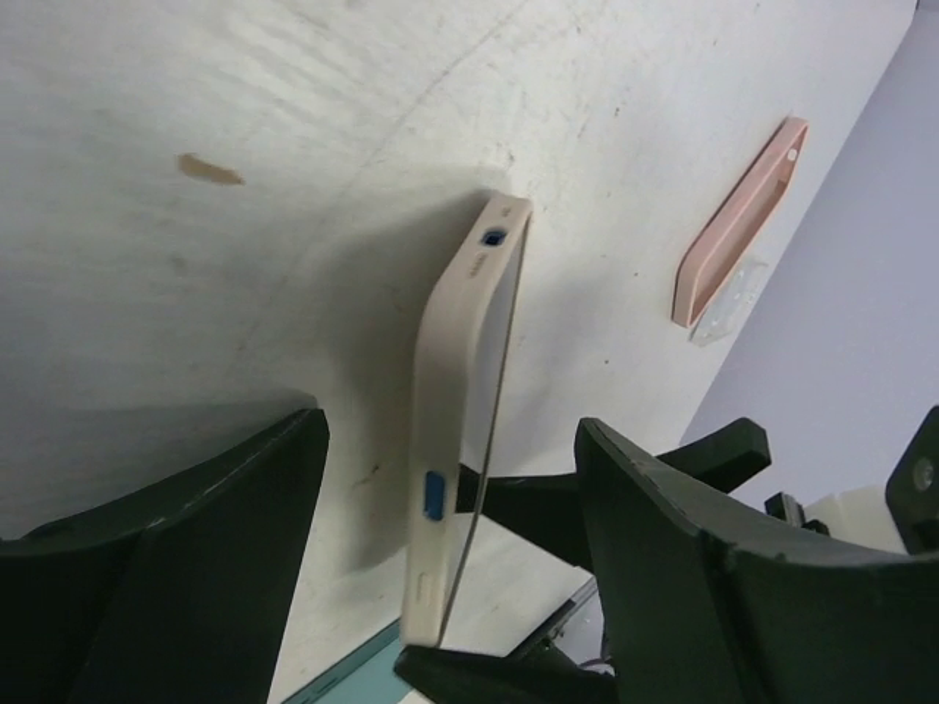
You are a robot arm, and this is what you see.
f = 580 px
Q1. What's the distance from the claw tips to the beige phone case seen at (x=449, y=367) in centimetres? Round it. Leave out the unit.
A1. 3

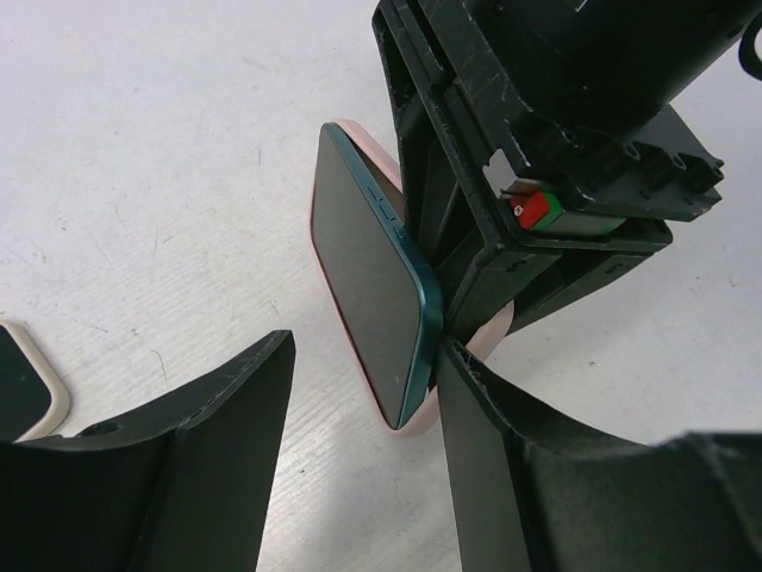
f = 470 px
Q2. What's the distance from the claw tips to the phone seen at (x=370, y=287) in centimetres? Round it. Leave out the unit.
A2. 3

